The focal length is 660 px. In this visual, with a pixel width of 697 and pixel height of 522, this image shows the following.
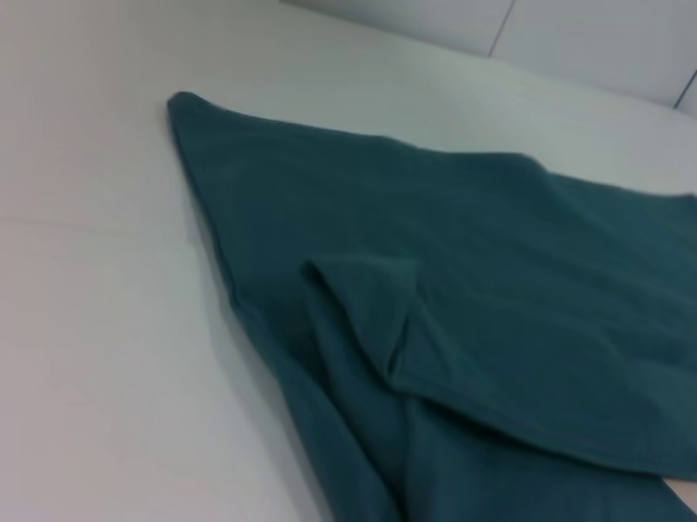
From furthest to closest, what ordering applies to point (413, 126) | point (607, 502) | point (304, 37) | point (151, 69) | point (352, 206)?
1. point (304, 37)
2. point (413, 126)
3. point (151, 69)
4. point (352, 206)
5. point (607, 502)

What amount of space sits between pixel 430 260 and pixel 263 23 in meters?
0.439

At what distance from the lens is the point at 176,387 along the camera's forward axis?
0.839 feet

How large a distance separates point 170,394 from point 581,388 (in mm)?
206

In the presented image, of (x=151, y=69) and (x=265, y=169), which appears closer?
(x=265, y=169)

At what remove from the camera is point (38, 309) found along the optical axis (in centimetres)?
26.7

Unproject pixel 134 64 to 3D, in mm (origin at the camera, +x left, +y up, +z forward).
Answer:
(158, 153, 510)

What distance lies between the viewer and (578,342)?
1.240 ft

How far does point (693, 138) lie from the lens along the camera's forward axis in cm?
96.6

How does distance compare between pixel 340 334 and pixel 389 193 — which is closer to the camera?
pixel 340 334

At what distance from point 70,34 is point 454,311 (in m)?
0.375

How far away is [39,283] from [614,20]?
97.4 cm

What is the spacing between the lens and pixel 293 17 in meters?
0.798

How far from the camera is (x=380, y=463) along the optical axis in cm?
24.8

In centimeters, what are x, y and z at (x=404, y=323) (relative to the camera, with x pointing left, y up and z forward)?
(-3.1, -2.9, 32.5)

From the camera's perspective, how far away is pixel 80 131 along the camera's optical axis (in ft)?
1.307

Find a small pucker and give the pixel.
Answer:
(370, 310)

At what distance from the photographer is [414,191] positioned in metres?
0.481
